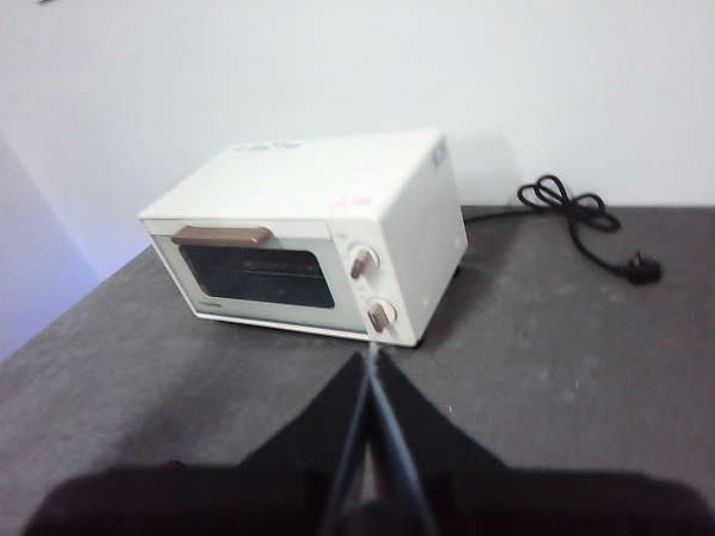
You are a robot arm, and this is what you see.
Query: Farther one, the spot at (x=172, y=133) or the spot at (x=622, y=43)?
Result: The spot at (x=172, y=133).
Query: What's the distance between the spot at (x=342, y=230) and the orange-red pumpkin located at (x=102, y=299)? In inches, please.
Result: No orange-red pumpkin in this image.
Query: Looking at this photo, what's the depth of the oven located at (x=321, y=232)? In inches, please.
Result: 22.3 inches.
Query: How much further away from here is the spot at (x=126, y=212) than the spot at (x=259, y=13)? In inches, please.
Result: 19.8 inches.
